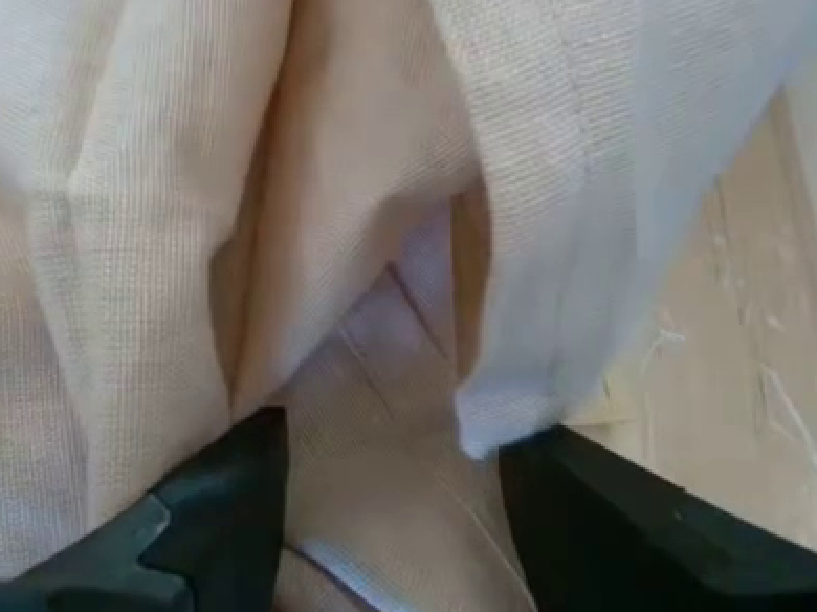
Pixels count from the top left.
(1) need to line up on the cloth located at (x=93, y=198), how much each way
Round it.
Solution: left 4cm / up 4cm
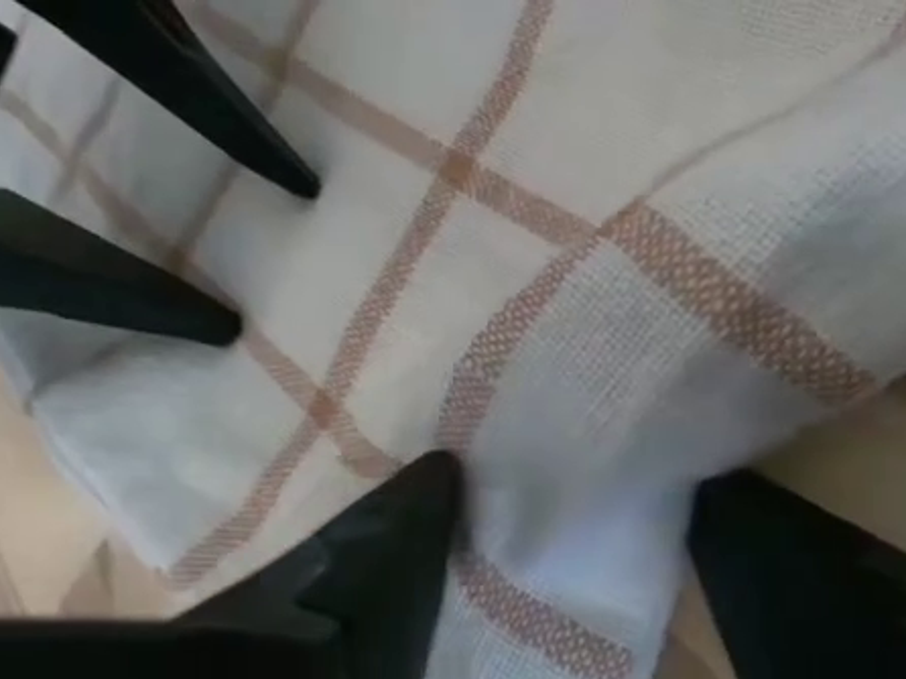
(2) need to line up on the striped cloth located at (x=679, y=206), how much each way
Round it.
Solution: right 1cm / up 4cm
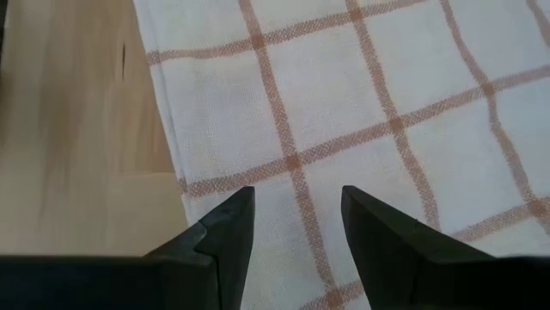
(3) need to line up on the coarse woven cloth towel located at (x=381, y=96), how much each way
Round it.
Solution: right 4cm / up 3cm
